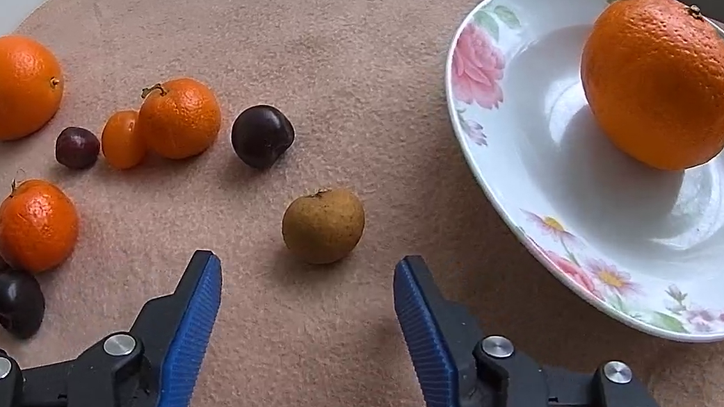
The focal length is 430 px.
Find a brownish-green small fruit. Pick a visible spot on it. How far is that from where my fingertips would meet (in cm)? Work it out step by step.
Where the fingertips would meet: pixel (306, 273), depth ≈ 12.9 cm
Brownish-green small fruit: pixel (321, 226), depth ≈ 13.4 cm
Forward = object depth - fingertip depth = 13.4 - 12.9 = 0.5 cm
Right of the fingertips ≈ 0.5 cm
Down from the fingertips ≈ -1.4 cm
Straight-line distance = √(forward² + right² + down²) = √(0.5² + 0.5² + (-1.4)²) = 1.6 cm
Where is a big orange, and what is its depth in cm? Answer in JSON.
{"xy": [8, 87], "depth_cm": 20.0}
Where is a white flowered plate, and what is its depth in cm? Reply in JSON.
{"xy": [642, 216], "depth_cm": 12.3}
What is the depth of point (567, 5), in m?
0.172
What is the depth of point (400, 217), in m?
0.152
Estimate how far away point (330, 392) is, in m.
0.116
